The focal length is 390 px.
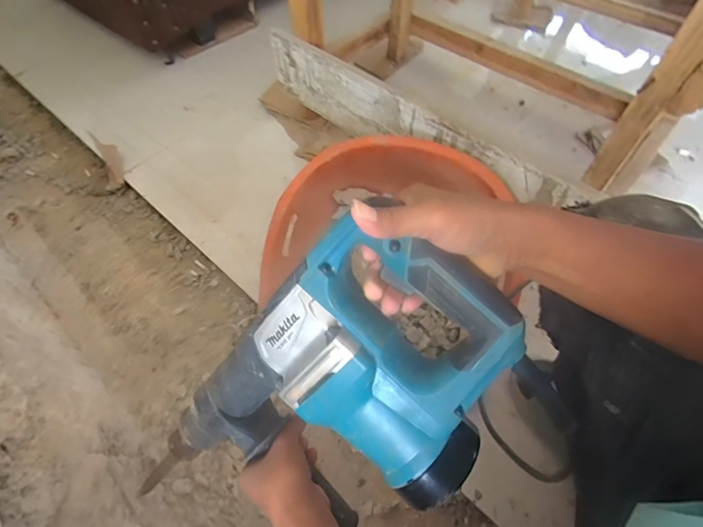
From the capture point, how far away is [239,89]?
1.108 m

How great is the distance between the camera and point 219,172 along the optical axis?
0.952m

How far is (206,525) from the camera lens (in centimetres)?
57.3

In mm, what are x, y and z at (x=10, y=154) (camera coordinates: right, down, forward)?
(-890, -284, 1029)

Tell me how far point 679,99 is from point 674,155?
55.5 centimetres

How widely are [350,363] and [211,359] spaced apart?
19.56 inches

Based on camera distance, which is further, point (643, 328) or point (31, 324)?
point (31, 324)

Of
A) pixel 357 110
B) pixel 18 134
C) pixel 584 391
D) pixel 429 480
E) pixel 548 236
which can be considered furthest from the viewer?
pixel 18 134

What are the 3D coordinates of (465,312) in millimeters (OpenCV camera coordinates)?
(85, 36, 296)

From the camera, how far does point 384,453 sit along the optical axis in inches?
13.30

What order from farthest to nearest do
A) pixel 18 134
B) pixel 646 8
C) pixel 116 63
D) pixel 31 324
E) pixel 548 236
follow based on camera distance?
pixel 116 63, pixel 18 134, pixel 31 324, pixel 646 8, pixel 548 236

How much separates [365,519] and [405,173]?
0.569 meters

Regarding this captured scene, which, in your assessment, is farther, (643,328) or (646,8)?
(646,8)

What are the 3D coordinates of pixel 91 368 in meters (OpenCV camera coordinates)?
(-0.466, 0.188, 0.705)

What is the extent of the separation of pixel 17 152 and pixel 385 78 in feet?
3.310

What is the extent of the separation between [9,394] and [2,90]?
3.923 ft

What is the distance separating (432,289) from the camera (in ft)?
0.985

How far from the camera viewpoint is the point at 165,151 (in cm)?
98.5

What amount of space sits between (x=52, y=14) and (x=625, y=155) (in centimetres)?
181.8

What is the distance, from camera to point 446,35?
3.499 feet

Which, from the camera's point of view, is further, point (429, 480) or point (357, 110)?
point (357, 110)

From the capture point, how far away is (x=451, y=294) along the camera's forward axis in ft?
0.967

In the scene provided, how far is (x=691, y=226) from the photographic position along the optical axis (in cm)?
31.9
